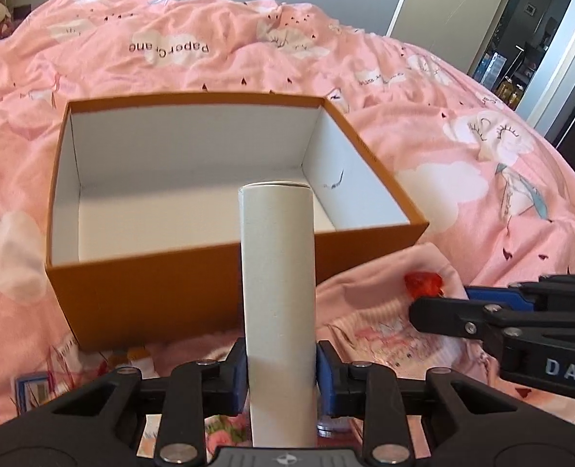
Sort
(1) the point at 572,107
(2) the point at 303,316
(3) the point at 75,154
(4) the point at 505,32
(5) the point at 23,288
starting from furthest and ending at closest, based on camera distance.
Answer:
(4) the point at 505,32
(1) the point at 572,107
(3) the point at 75,154
(5) the point at 23,288
(2) the point at 303,316

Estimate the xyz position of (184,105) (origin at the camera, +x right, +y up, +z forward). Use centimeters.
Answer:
(-10.8, 13.8, 36.0)

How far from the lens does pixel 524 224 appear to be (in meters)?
0.354

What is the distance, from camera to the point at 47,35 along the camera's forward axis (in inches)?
24.28

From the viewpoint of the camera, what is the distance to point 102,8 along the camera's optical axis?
83.6cm

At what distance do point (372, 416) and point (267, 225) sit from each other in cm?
7.6

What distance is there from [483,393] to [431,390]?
0.57 inches

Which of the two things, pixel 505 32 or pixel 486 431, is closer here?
pixel 486 431

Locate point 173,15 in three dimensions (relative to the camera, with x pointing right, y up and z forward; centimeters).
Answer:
(-25.9, 50.9, 69.9)

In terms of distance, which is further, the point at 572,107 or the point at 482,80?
the point at 482,80

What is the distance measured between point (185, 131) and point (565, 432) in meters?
0.409

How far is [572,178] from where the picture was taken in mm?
669

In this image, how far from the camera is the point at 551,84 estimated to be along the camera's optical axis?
238.2 centimetres

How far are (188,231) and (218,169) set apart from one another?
4.35 inches

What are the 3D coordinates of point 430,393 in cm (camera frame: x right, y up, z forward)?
(3.8, -4.1, 8.3)

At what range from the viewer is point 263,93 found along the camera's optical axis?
388 mm

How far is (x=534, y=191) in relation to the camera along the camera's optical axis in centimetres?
41.1

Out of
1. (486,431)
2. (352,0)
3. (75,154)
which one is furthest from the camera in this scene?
(352,0)

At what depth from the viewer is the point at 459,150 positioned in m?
0.485

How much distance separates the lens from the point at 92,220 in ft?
1.153

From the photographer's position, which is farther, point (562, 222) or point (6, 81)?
point (6, 81)

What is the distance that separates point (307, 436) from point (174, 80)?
0.634m

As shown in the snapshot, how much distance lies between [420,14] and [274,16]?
160.5 centimetres
